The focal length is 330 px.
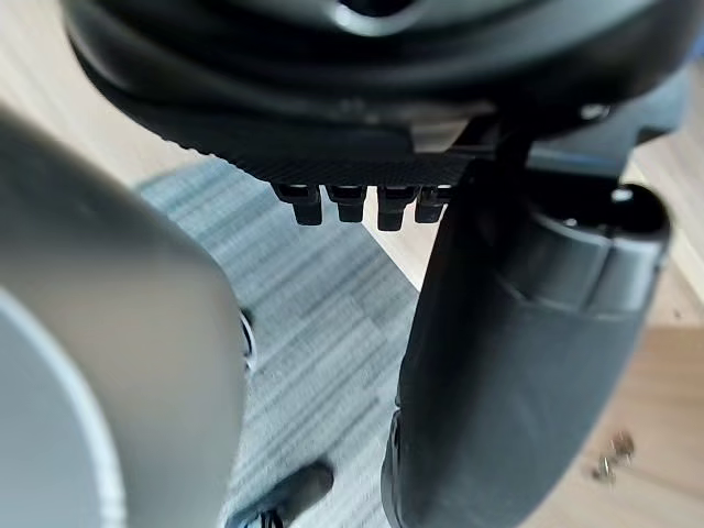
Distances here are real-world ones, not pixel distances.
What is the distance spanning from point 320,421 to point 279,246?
1.110ft

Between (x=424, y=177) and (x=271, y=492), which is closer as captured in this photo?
(x=424, y=177)

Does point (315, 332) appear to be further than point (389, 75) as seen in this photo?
Yes

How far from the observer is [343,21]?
0.041 meters

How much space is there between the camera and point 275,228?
24.93 inches

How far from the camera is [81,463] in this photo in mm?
115

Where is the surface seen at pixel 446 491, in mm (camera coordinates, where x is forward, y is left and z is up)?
(67, -16, -43)

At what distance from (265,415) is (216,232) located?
34.2cm

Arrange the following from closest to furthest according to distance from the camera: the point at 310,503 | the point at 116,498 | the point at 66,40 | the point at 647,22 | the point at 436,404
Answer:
the point at 647,22
the point at 436,404
the point at 116,498
the point at 66,40
the point at 310,503

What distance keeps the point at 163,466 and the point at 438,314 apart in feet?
0.494

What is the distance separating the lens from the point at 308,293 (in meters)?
0.636

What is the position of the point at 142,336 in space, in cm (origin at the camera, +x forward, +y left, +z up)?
(15.0, 10.2, -2.6)

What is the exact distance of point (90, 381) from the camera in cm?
11.7

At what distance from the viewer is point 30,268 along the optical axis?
11.7cm

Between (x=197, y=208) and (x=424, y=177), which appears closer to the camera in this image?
(x=424, y=177)

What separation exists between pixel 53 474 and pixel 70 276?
2.88 inches

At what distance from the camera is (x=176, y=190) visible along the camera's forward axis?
23.32 inches

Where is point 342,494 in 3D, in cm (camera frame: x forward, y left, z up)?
(61.1, 4.6, -40.0)

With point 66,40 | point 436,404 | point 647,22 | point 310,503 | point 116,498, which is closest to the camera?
point 647,22

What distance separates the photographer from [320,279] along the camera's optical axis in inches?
25.44

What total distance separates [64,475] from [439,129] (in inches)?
6.54

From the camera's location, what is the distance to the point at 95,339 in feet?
0.414

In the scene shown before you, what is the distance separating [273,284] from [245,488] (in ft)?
1.169
